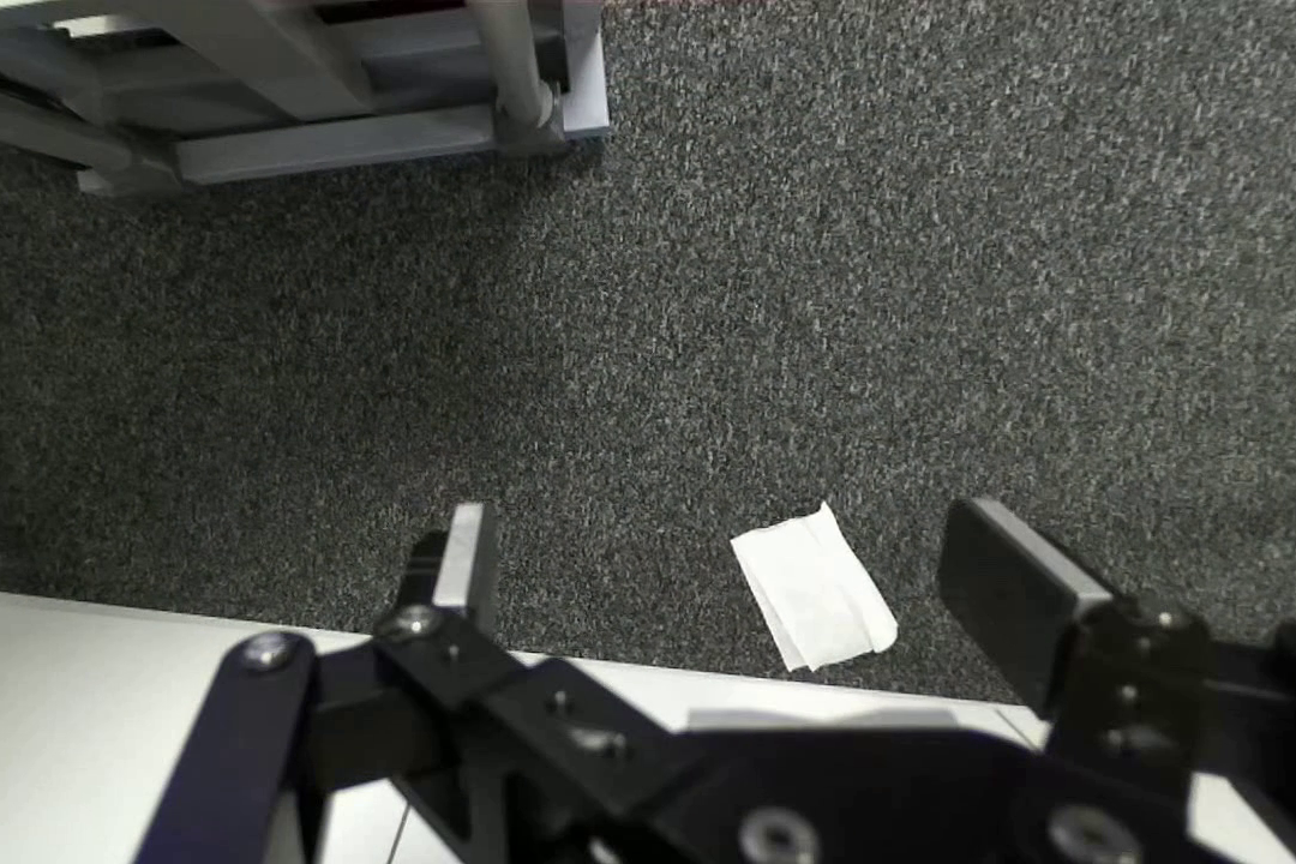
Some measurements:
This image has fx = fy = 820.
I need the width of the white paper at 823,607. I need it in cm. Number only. 13.8
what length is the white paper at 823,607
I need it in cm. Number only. 19.4
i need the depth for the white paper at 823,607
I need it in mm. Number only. 1039
